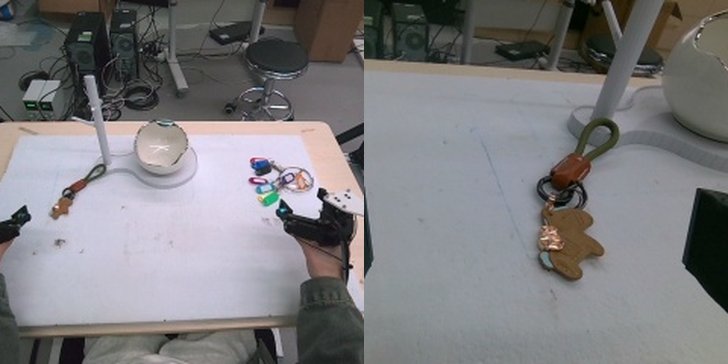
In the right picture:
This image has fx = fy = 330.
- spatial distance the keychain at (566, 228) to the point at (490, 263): 6 cm.
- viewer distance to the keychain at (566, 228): 23 cm.
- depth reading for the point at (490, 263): 19 cm.
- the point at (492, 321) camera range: 17 cm.
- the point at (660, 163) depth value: 34 cm.
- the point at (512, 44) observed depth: 233 cm.
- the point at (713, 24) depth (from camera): 36 cm.
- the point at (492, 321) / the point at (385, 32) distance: 168 cm.
